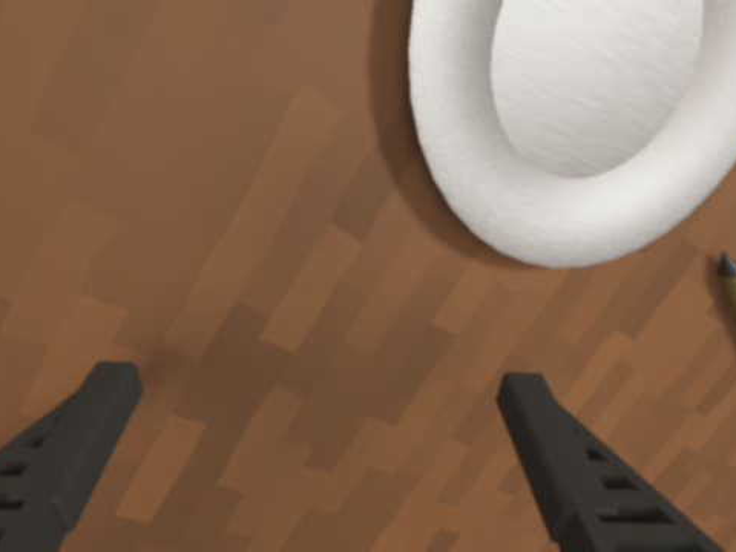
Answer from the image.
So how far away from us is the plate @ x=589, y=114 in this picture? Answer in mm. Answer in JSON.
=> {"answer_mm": 217}
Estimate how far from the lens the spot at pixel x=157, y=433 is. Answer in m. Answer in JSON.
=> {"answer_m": 0.205}
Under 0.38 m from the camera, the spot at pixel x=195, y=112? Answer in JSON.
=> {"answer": true}
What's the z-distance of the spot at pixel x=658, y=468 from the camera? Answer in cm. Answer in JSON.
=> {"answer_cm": 34.2}
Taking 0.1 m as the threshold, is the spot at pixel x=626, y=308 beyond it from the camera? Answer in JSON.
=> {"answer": true}
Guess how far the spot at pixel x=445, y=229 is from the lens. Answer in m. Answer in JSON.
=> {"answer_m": 0.218}
